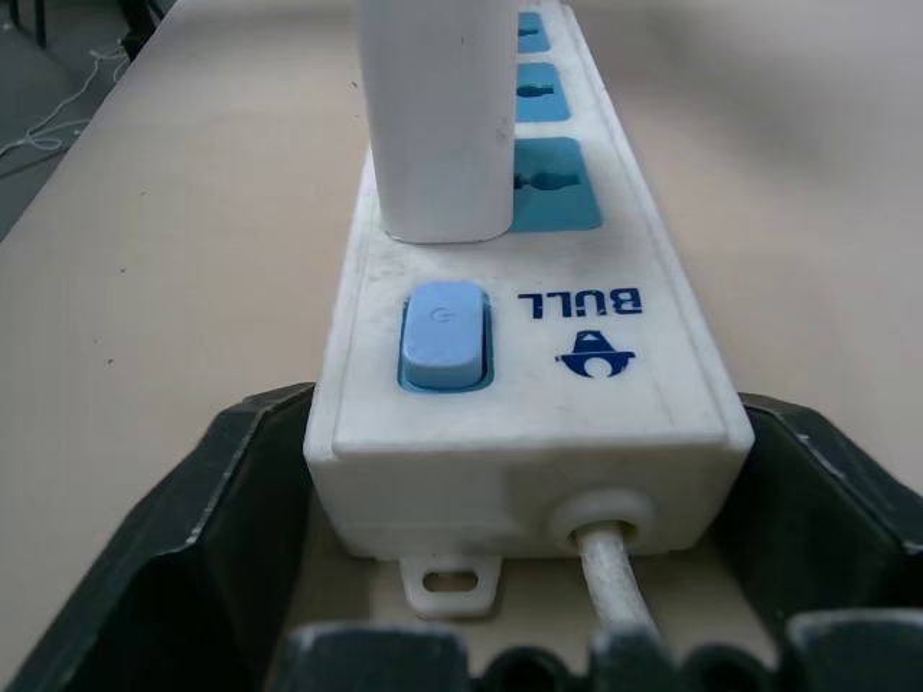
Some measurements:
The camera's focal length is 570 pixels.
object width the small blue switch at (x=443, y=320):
0.011 meters
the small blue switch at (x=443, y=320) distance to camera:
0.079 meters
